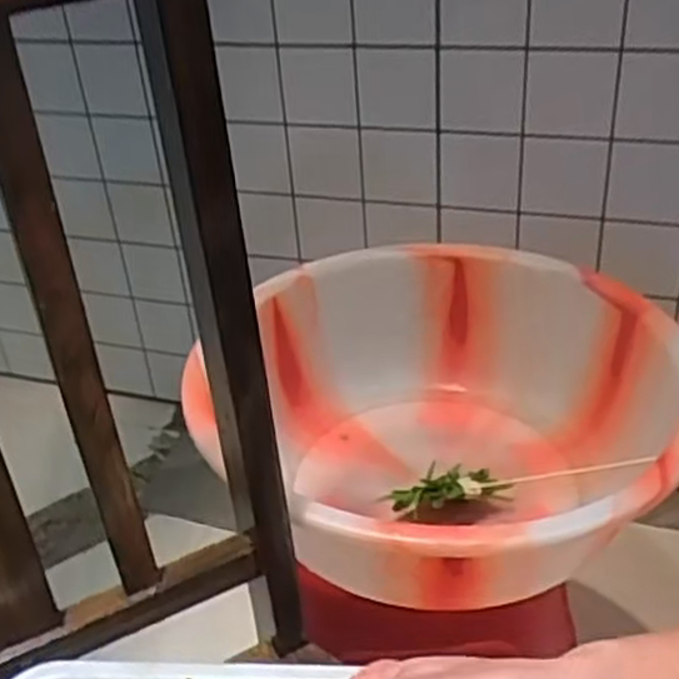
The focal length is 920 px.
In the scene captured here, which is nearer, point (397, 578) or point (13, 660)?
point (13, 660)

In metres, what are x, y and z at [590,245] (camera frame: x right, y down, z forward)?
(0.313, -0.116, 1.174)

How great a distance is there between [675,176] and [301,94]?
45.8cm

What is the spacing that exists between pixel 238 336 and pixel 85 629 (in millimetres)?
203

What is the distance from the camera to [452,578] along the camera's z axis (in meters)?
0.649

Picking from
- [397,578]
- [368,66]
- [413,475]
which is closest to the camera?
[397,578]

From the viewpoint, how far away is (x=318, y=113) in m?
1.182

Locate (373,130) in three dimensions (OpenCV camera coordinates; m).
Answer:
(0.042, -0.265, 1.188)

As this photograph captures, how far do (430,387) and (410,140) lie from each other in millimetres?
382

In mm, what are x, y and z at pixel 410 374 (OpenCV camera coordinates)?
(72, 36, 941)

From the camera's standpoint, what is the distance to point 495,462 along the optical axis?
86.8cm

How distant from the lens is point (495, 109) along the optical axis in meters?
1.124

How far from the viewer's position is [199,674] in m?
0.490

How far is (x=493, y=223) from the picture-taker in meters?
1.231

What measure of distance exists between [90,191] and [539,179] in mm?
642

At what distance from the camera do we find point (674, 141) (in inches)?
42.91

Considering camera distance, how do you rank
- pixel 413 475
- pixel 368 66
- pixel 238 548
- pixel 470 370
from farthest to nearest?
pixel 368 66
pixel 470 370
pixel 413 475
pixel 238 548

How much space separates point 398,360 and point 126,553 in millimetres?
448

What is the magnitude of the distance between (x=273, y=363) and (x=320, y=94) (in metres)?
0.434

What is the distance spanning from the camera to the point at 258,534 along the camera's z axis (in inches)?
22.94

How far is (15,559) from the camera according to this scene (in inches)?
20.23

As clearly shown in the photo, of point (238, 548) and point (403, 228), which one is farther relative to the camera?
point (403, 228)

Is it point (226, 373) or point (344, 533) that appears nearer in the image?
point (226, 373)
